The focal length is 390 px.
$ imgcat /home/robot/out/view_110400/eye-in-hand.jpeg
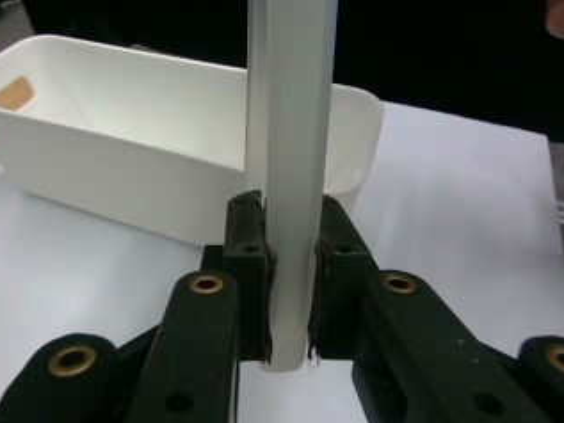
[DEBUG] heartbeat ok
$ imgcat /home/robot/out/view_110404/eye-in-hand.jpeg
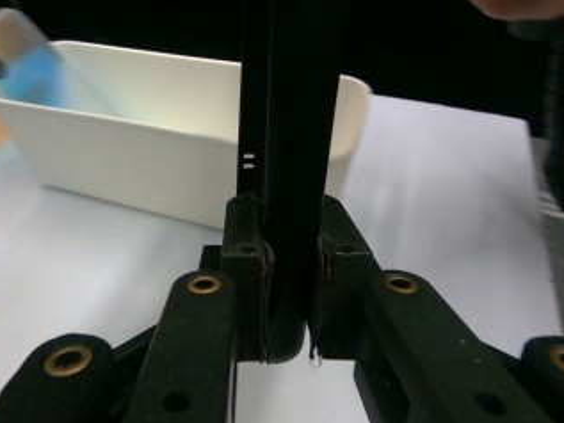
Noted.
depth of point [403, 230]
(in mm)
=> 314 mm
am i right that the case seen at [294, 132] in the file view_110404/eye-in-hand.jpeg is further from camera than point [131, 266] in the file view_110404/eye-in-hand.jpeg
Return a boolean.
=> false
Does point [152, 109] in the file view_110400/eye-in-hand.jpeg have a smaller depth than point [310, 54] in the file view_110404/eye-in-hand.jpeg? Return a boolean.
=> false
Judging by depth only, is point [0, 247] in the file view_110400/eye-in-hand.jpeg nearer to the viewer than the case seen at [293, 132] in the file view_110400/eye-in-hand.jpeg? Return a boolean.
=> false
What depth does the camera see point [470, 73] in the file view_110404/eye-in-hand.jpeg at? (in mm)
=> 668 mm
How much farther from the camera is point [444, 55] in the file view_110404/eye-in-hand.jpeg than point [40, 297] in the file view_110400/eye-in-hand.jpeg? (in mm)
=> 419 mm
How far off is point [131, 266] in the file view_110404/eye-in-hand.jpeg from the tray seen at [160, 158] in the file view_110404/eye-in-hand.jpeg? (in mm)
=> 85 mm
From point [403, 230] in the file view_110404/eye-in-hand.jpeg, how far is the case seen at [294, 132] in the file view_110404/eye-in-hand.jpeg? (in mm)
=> 262 mm
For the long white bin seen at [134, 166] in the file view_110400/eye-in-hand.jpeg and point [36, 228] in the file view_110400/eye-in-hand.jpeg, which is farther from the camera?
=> point [36, 228] in the file view_110400/eye-in-hand.jpeg
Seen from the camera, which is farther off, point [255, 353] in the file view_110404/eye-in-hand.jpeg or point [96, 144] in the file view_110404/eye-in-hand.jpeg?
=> point [96, 144] in the file view_110404/eye-in-hand.jpeg
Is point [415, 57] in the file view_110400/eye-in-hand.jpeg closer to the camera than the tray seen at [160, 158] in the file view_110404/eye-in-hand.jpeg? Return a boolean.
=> false
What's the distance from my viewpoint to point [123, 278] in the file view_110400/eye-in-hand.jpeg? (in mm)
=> 258 mm
